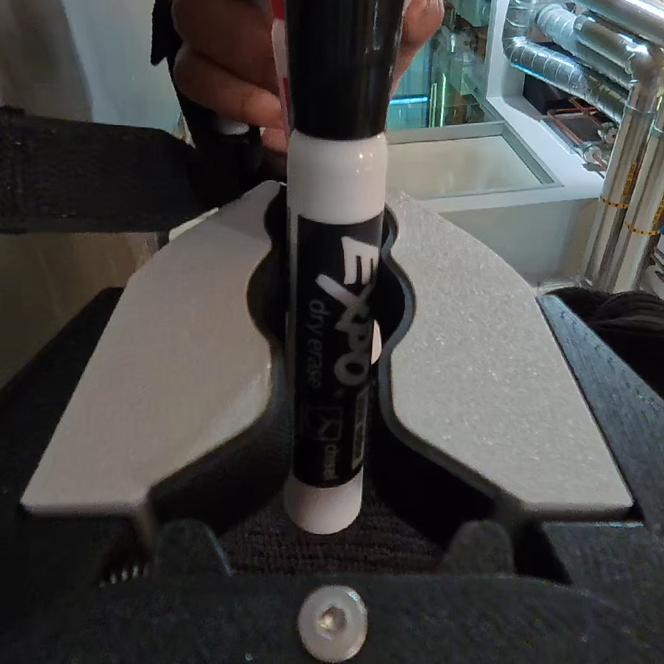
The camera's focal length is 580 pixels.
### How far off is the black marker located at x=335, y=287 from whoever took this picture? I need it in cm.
10.2 centimetres.

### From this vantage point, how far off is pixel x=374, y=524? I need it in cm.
It's about 26.0 centimetres away.

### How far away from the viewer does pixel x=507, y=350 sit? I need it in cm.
It's roughly 8.4 centimetres from the lens.

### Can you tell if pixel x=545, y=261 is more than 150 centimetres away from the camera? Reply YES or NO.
YES

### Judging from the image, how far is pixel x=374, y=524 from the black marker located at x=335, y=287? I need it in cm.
roughly 18.0 centimetres

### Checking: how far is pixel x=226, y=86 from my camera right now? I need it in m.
0.185 metres.

